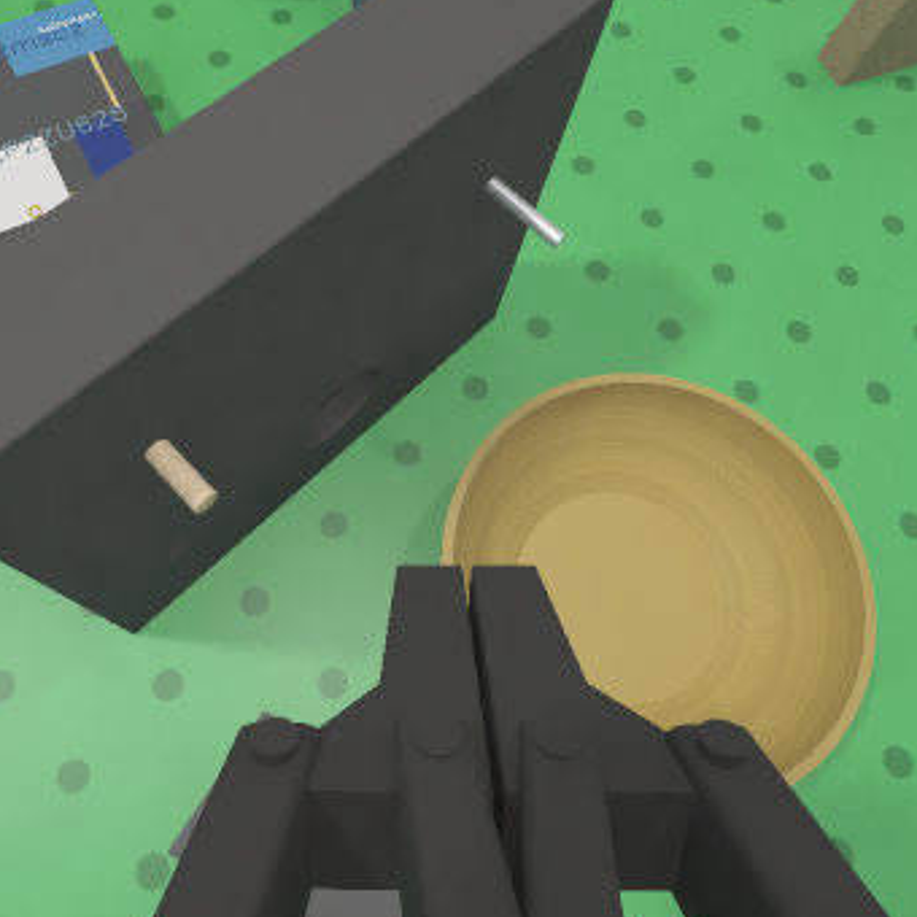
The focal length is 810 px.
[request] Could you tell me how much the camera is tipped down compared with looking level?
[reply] About 69 degrees
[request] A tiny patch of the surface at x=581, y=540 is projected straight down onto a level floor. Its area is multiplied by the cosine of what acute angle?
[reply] About 0 degrees
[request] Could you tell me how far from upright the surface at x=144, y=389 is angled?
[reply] About 0 degrees
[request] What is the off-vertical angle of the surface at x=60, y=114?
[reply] About 90 degrees
